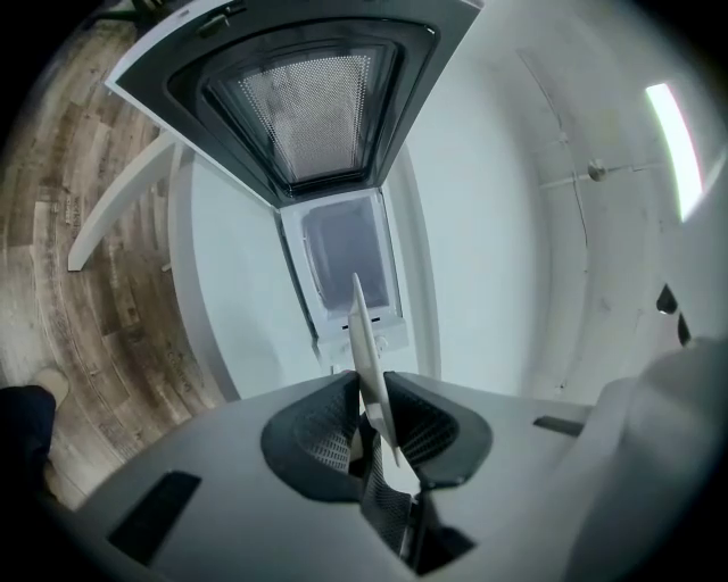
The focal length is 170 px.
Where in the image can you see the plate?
(366, 347)

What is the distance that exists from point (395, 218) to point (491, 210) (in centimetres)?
83.0

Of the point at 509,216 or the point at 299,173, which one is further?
the point at 509,216

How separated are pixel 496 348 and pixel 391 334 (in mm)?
1654

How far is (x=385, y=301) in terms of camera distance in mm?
459

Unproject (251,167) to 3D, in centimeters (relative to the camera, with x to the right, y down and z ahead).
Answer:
(-14.8, -15.9, 16.9)

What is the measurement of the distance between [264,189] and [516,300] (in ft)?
6.585

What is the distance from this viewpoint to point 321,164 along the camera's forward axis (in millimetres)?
233

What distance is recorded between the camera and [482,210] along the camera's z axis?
114.9cm

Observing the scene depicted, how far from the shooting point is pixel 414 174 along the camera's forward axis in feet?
3.415

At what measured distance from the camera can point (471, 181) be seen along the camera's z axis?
109.1cm

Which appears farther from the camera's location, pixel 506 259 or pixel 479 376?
pixel 479 376

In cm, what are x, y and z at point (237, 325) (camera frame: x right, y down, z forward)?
(-14.9, 4.1, 16.8)

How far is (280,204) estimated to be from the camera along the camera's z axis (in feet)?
0.995

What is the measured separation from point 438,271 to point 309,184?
3.637ft

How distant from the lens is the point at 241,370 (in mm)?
154

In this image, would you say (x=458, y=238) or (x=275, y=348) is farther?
(x=458, y=238)

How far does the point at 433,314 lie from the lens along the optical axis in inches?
51.64
